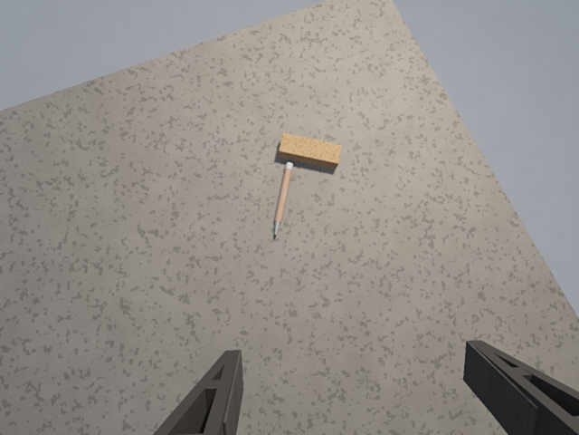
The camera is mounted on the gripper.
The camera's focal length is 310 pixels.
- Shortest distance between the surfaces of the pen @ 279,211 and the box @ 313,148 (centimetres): 0.8
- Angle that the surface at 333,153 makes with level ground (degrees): 0
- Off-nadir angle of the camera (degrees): 12
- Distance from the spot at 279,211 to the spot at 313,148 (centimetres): 10.4
